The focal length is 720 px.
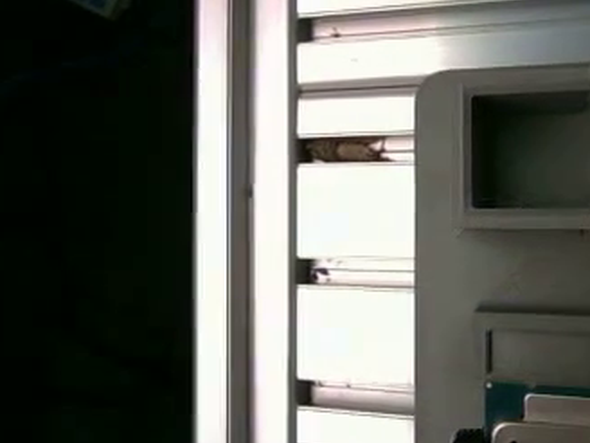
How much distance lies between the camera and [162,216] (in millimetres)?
1101

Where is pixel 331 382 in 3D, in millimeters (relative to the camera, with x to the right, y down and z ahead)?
(11, 50, 223)

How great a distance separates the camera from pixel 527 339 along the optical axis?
0.190 metres

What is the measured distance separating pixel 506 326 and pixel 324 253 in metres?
0.059

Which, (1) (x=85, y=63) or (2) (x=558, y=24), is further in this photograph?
(1) (x=85, y=63)

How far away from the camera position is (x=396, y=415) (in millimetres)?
213

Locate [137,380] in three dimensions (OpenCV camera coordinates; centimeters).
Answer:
(-24.6, 24.8, 111.9)

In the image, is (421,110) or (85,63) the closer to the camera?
(421,110)

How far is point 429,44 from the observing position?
8.19 inches

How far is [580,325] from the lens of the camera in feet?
0.607

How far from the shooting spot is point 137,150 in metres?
1.113

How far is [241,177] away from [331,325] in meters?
0.054

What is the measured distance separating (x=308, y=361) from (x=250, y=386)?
22mm

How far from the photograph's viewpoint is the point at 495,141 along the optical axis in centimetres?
19.7

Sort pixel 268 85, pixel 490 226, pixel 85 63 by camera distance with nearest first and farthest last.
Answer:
1. pixel 490 226
2. pixel 268 85
3. pixel 85 63

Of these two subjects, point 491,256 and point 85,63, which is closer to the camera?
point 491,256

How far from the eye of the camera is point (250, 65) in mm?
226

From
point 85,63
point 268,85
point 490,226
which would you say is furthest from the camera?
point 85,63

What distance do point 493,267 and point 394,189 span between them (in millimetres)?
37

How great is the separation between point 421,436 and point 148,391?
96.4 centimetres

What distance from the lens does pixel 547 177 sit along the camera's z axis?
0.633 feet

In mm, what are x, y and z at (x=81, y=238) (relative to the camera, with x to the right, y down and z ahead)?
(-346, 27, 1155)

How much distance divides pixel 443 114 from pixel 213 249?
0.084 m
